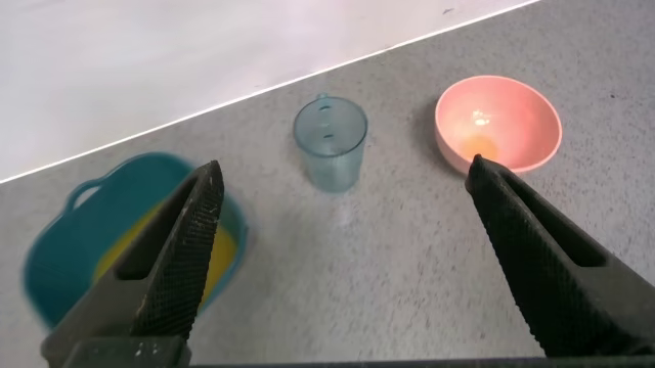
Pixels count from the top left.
### distance camera the surface at <493, 153>
I need it in inches. Roughly is fine. Write numbers in words.
eighteen inches

### Give me the depth of the surface at <521, 129>. I need it in inches. Roughly is fine. Write numbers in words.
seventeen inches

### Where along the depth axis is the surface at <242, 96>, counting from the camera? I need it in inches. Roughly is fine. Write numbers in words.
twenty-two inches

### I'd like the distance from the camera to the surface at <571, 195>. I need it in inches. Roughly is fine. Write numbers in words.
seventeen inches

### Depth estimate for the surface at <142, 296>, please. I need it in inches. Roughly is fine. Write numbers in words.
three inches

### Work out how far the surface at <49, 307> is from the camera's viewpoint. I need it in inches. Roughly is fine. Write numbers in words.
fourteen inches

### I need the actual distance from the surface at <49, 307> to the surface at <284, 323>, not the on-screen one. I need it in inches. Roughly is fine. Write numbers in words.
ten inches

### Looking at this photo, what's the depth of the surface at <284, 323>? I need it in inches. Roughly is fine. Write numbers in words.
fifteen inches

